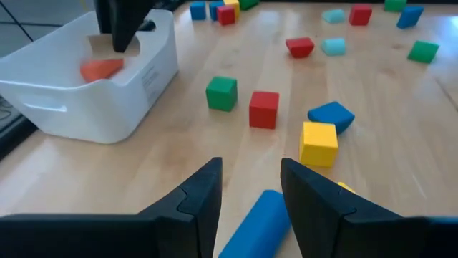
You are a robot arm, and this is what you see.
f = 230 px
In a list sorted by decreasing x-coordinate, would an object exactly at the image centre come after or before the white bin at (147,74)? Return JSON.
Answer:
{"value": "before"}
Which way should the gripper drift, right or left, to bump into the white bin at (147,74)? Return JSON.
Answer:
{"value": "left"}
